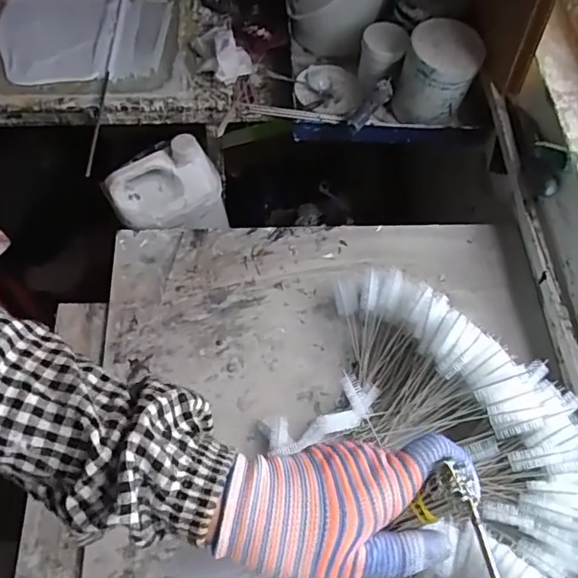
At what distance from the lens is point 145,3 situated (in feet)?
3.20

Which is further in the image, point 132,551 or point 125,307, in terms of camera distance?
point 125,307

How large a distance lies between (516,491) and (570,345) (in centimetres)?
18.6

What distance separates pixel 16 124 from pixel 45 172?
13.9cm

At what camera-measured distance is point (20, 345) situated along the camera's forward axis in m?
0.30

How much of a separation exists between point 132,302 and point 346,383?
30.5 cm

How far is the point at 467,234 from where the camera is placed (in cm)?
78.9

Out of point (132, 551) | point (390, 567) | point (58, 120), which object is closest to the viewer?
point (390, 567)

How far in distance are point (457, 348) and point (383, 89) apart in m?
0.44

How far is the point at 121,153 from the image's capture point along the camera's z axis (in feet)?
3.34

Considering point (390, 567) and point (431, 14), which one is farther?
point (431, 14)

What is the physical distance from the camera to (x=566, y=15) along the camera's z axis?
73.7cm

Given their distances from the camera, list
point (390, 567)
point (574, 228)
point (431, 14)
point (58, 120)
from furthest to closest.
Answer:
1. point (58, 120)
2. point (431, 14)
3. point (574, 228)
4. point (390, 567)

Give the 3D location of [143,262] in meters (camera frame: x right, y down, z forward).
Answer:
(-0.200, -0.036, 0.755)

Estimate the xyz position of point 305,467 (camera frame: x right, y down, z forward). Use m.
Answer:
(0.009, 0.101, 0.312)

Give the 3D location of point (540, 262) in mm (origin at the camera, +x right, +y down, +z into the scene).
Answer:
(327, -34, 714)

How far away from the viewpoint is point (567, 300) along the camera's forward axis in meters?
0.68

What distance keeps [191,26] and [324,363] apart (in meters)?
0.65

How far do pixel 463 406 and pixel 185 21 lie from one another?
31.15 inches

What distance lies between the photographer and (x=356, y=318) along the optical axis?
0.72 metres

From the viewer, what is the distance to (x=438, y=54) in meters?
0.79

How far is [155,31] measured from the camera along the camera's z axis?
3.170 feet

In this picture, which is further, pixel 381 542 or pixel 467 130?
pixel 467 130
